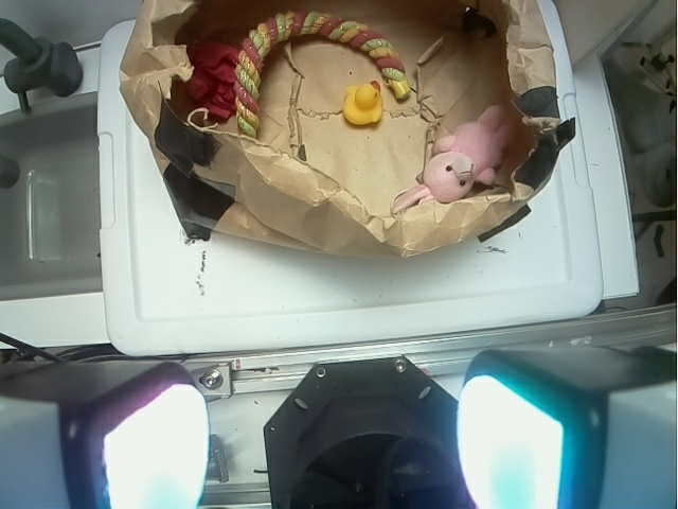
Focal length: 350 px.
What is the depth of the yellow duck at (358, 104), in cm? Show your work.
Physical size ~ 3.3 cm
Endpoints: (343, 108), (382, 99)
Apparent size = sqrt((382 - 343)**2 + (108 - 99)**2) = 40 px
Distance from the camera = focal length * physical size / apparent size = 350 * 3.3 / 40 = 28.9 cm
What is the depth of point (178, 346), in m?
0.290
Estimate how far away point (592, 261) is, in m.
0.285
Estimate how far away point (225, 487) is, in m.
0.283
